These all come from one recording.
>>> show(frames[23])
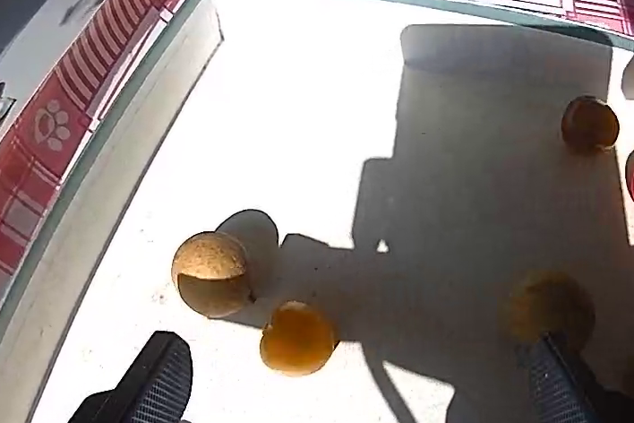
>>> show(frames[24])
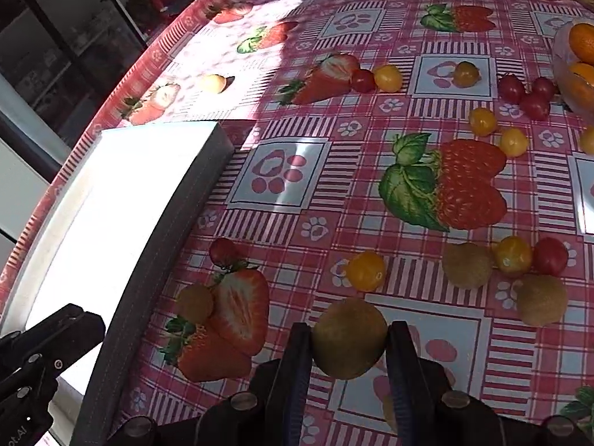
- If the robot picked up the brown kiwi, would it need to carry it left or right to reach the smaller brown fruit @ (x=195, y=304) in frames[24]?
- Left.
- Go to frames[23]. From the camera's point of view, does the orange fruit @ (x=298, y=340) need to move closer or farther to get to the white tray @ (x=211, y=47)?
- Farther.
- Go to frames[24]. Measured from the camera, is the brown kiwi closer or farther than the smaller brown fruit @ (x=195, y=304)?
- Closer.
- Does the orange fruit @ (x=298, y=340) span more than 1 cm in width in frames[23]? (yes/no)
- Yes.
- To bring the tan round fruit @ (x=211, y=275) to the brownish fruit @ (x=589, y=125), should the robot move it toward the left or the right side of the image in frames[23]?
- Right.
